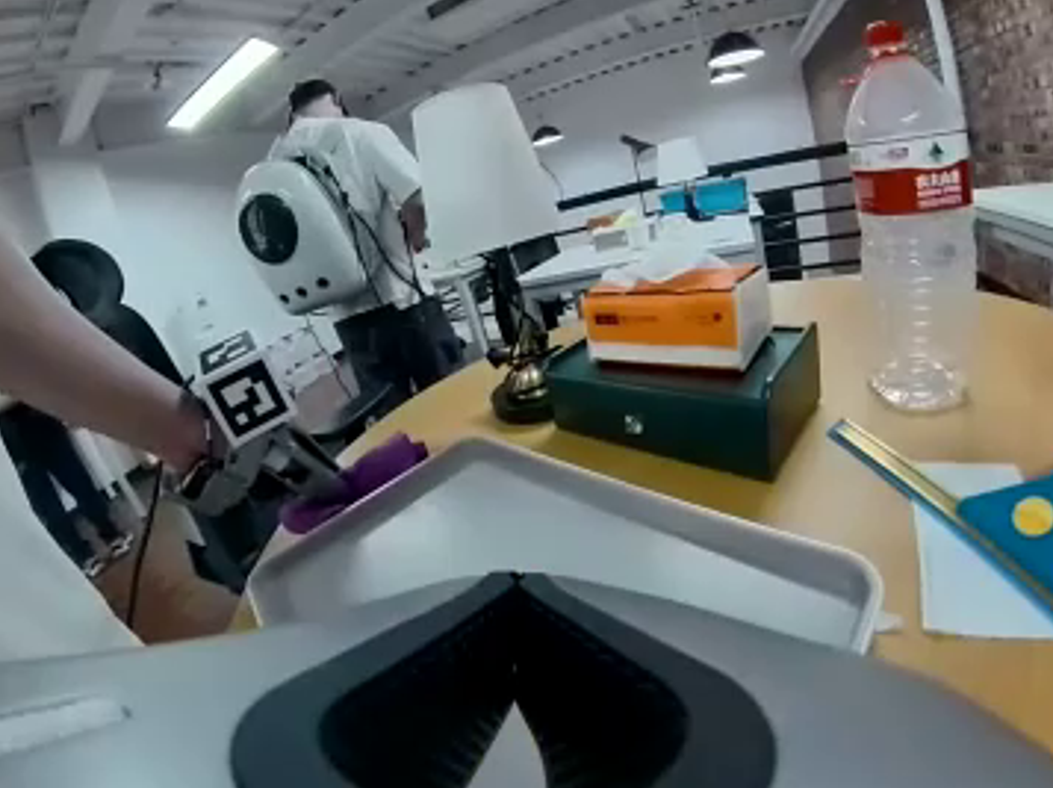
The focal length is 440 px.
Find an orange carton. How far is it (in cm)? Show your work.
Location: (697, 320)
Opposite edges: (676, 275), (676, 364)
Apparent size = 364 - 275 = 89 px
True size: about 7.6 cm
Distance = focal length * true size / apparent size = 440 * 7.6 / 89 = 37.6 cm
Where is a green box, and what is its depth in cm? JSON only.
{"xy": [718, 420], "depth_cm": 33.3}
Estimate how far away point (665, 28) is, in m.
4.205
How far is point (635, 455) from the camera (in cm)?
40.8
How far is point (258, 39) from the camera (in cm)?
194.6
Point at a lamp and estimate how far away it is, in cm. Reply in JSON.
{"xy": [482, 187], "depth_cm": 43.6}
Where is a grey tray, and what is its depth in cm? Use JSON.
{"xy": [482, 509], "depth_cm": 37.4}
